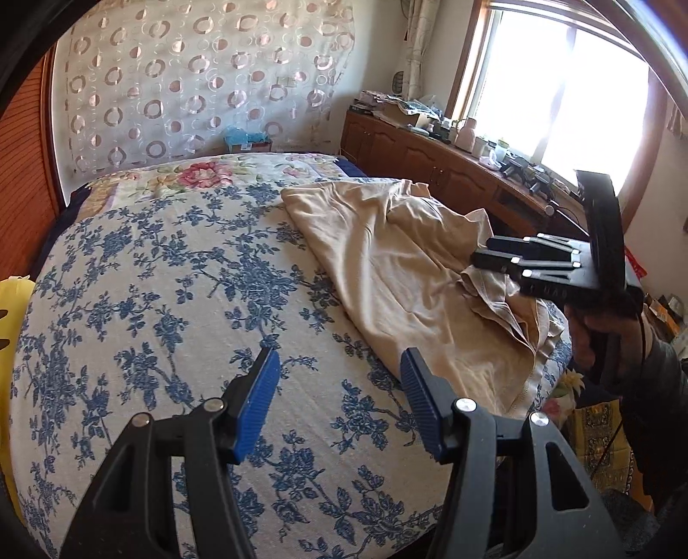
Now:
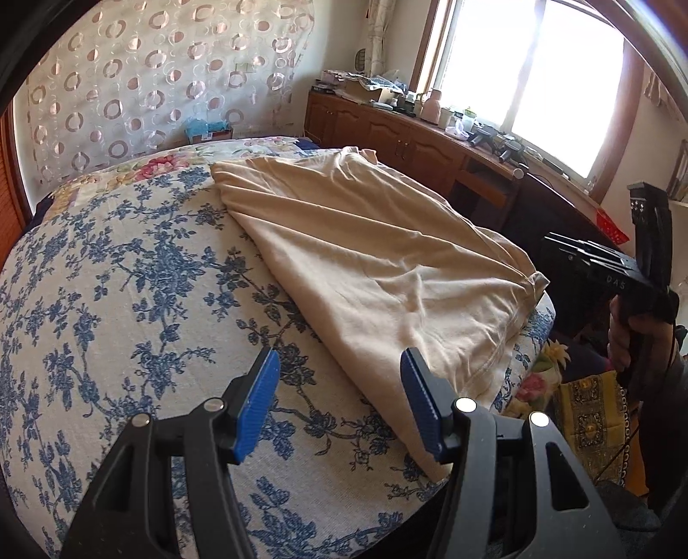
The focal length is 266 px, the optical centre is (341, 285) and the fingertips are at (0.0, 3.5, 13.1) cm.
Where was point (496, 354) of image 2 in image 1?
[524, 373]
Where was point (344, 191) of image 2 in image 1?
[400, 223]
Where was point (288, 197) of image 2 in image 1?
[356, 225]
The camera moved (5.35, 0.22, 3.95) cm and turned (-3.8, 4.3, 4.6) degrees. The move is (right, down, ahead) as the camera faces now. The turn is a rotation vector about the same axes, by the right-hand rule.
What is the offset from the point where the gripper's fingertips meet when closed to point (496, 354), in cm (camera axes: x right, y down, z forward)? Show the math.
In image 1: (524, 373)
Lens distortion: too large to triangulate
Estimated depth ≈ 17.7 cm
Right of the camera ≈ 12.0 cm
Down from the camera ≈ 5.4 cm
Offset = (right, down, depth) - fingertips = (12.0, 5.4, 17.7) - (0.0, 3.5, 13.1) = (12.0, 1.9, 4.6) cm
Between the fingers? no
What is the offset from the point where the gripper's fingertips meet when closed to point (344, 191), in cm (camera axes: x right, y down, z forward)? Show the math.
In image 1: (400, 223)
Lens distortion: too large to triangulate
Estimated depth ≈ 27.7 cm
Right of the camera ≈ 0.3 cm
Down from the camera ≈ -10.4 cm
Offset = (right, down, depth) - fingertips = (0.3, -10.4, 27.7) - (0.0, 3.5, 13.1) = (0.3, -13.9, 14.6) cm
Between the fingers? no
